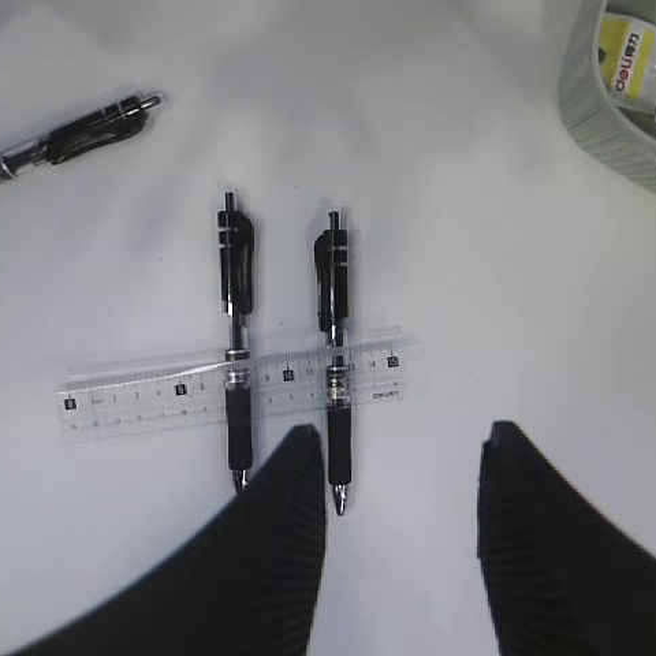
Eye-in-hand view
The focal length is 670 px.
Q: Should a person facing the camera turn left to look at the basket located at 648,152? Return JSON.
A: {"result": "yes"}
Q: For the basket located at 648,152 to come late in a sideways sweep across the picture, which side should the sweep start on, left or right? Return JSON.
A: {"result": "left"}
